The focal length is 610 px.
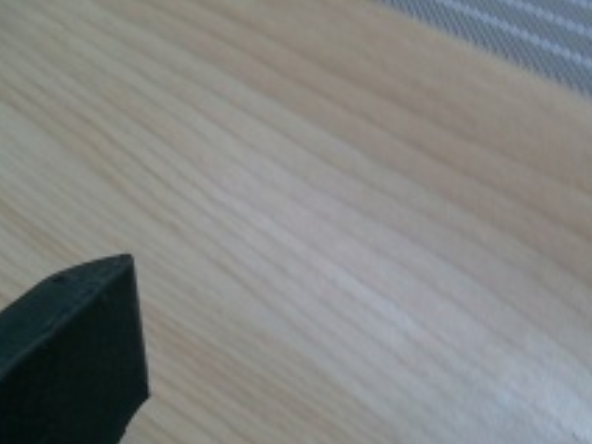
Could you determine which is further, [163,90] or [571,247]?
[163,90]

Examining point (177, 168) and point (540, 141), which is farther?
point (177, 168)

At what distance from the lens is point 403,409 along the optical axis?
0.141 meters

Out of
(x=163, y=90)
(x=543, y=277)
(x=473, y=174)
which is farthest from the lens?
(x=163, y=90)

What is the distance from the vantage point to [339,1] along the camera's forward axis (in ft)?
0.737

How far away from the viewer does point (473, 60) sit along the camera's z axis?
19.7 centimetres

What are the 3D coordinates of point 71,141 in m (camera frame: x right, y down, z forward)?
(-0.073, -0.026, 0.211)

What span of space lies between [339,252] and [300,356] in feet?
0.101

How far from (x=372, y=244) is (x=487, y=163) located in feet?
0.140

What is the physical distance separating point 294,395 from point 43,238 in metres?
0.093

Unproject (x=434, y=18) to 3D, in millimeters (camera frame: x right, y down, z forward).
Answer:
(49, -71, 211)

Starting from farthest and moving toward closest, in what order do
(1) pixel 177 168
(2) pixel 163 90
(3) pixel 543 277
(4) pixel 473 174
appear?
(2) pixel 163 90 > (1) pixel 177 168 > (4) pixel 473 174 > (3) pixel 543 277

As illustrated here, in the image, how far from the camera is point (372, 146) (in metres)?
0.185

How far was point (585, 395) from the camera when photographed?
0.437 ft

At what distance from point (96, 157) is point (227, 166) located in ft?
0.146

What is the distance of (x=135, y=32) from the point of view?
237 mm

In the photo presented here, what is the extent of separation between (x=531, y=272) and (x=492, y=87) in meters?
0.067

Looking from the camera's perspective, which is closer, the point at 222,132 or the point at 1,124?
the point at 222,132

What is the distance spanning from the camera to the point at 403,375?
14.5cm

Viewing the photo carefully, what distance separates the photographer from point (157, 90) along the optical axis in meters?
0.217

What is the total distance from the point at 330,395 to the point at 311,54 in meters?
0.120

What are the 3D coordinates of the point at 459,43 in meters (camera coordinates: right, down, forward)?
(0.056, -0.061, 0.202)

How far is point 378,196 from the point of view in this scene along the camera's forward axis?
0.175 m
